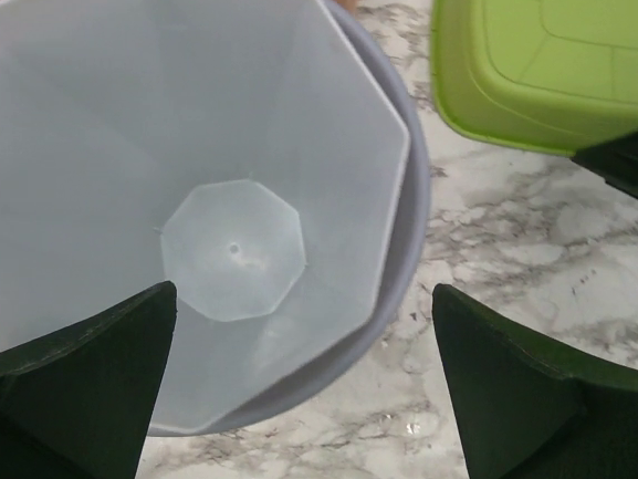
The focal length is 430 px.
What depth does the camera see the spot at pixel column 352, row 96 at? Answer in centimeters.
Somewhere near 22.8 cm.
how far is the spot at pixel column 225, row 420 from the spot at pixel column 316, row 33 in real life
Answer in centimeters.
About 19.4 cm.
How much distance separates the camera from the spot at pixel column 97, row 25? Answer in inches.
Estimated at 9.1 in.
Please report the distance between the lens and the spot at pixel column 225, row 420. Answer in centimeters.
18.8 cm.
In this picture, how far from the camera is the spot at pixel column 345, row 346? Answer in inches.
Estimated at 8.2 in.
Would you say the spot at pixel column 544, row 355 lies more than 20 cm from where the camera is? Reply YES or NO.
NO
